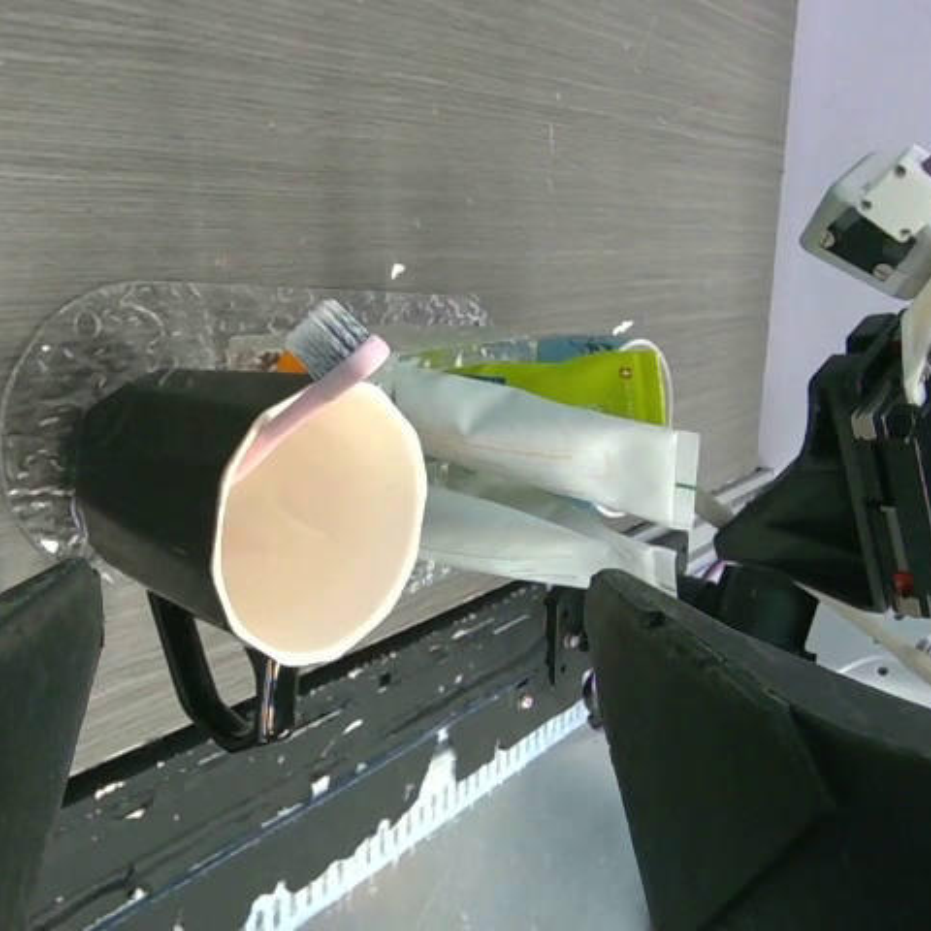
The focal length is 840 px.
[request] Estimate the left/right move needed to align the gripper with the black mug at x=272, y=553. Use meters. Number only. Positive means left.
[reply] 0.021
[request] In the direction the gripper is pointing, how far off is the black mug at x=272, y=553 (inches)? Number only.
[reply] 2.1
